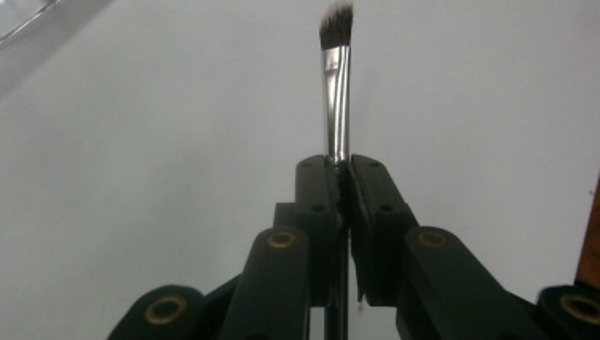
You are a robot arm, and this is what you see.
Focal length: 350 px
Of point (560, 3) and point (82, 182), the one sitting further away is point (560, 3).
The distance between the lens and point (32, 15) is 172 millimetres.
Point (26, 339) lies at roughly 132 millimetres from the camera.
Compared with point (153, 229), point (418, 184) is farther from the lens by 32 millimetres.
Measured from the camera, point (576, 155) is 213 millimetres away.
Measured in 3D, the distance from point (418, 184) to point (26, 339) is 184 millimetres.
